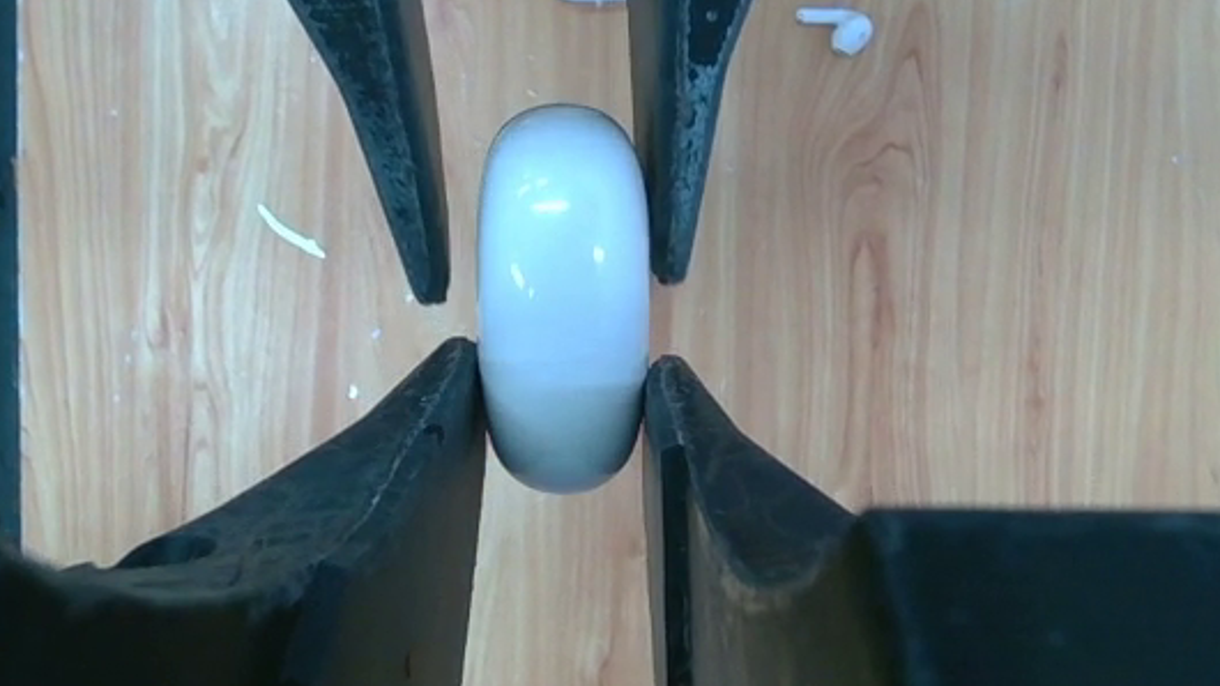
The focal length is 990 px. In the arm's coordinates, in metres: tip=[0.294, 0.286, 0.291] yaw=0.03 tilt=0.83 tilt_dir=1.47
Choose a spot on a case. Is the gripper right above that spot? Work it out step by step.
Case: at (560, 281)
Spot straight below the gripper: (563, 369)
Error right in the picture ≈ -0.003 m
Error up in the picture ≈ 0.015 m
Picture right, in the arm's axes = (cos(yaw), sin(yaw)) = (cos(0.03), sin(0.03)) = (1.000, 0.030)
Picture up, in the arm's axes = (-sin(yaw), cos(yaw)) = (-0.030, 1.000)
Move = error right × picture right + error up × picture up = -0.003 × (1.000, 0.030) + 0.015 × (-0.030, 1.000) = (-0.003, 0.015) m
Target = tip + move = (0.294, 0.286) + (-0.003, 0.015) = (0.291, 0.301) m
Length of the move = √((-0.003)² + 0.015²) = 0.015 m
Lined up (within 0.02 m)? 0.015 < 0.02, so yes
